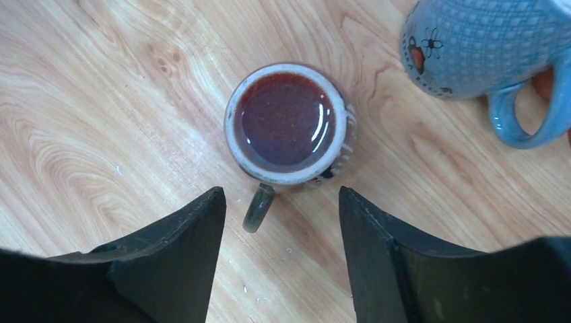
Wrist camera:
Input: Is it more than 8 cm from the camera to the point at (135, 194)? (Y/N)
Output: Y
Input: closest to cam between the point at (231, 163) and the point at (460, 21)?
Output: The point at (460, 21)
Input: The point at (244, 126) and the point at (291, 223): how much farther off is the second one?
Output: 8.6 cm
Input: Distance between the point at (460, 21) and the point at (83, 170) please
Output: 23.4 cm
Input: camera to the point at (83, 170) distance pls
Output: 19.7 cm
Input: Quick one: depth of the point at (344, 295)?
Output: 18.6 cm
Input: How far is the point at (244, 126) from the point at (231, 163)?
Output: 9.1 cm
